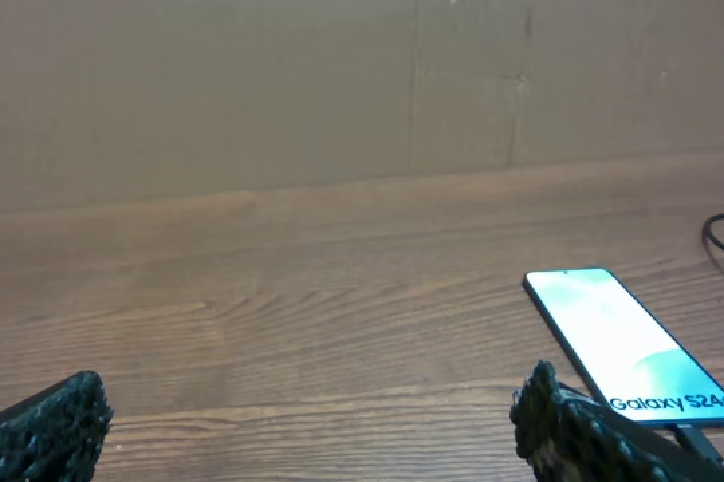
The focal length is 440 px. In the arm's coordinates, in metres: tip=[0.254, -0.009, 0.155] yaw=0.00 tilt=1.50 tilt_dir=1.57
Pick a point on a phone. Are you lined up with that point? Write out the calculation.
Phone: pixel (645, 376)
Spot straight below the gripper: below the picture
Error right in the picture ≈ 0.206 m
Error up in the picture ≈ 0.136 m
Picture right, in the arm's axes = (cos(yaw), sin(yaw)) = (cos(0.00), sin(0.00)) = (1.000, 0.000)
Picture up, in the arm's axes = (-sin(yaw), cos(yaw)) = (0.000, 1.000)
Move = error right × picture right + error up × picture up = 0.206 × (1.000, 0.000) + 0.136 × (0.000, 1.000) = (0.206, 0.136) m
Goal = tip + move = (0.254, -0.009) + (0.206, 0.136) = (0.460, 0.127) m
Length of the move = √(0.206² + 0.136²) = 0.247 m
Lined up (within 0.02 m)? 0.247 ≥ 0.02, so no
